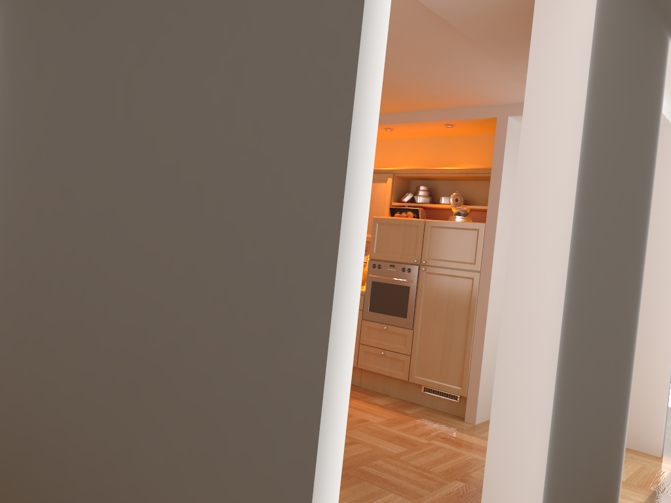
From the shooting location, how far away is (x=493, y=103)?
4.87 meters

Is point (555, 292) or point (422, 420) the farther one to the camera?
point (422, 420)

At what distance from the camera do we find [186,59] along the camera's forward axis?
5.80ft

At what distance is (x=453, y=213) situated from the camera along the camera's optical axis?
536 cm

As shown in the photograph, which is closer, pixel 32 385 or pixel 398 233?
pixel 32 385

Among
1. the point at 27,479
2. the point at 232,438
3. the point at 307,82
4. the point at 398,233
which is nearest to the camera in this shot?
the point at 307,82

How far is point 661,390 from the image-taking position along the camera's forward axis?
4542 millimetres

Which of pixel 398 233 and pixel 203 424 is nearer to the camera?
pixel 203 424

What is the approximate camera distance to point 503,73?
409cm

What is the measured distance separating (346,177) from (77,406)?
1395mm

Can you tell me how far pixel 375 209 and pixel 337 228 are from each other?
4724 mm

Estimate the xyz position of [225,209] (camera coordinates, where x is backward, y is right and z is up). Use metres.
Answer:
(-1.61, -0.31, 0.12)

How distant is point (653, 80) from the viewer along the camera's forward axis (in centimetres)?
303

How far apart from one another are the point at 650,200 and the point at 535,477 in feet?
5.74

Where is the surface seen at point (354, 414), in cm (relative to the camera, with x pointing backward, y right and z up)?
(-480, 15, -135)

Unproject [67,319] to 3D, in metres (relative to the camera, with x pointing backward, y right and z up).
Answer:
(-2.15, -0.99, -0.25)

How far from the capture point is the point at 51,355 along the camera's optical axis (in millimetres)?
2221

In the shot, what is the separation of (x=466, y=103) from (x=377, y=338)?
7.57 feet

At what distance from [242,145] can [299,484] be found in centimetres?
88

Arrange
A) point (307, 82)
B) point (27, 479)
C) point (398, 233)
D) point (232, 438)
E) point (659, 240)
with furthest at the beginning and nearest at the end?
1. point (398, 233)
2. point (659, 240)
3. point (27, 479)
4. point (232, 438)
5. point (307, 82)

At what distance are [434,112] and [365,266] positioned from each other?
1.92 metres

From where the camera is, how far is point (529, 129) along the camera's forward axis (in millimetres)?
2403

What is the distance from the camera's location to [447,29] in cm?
339
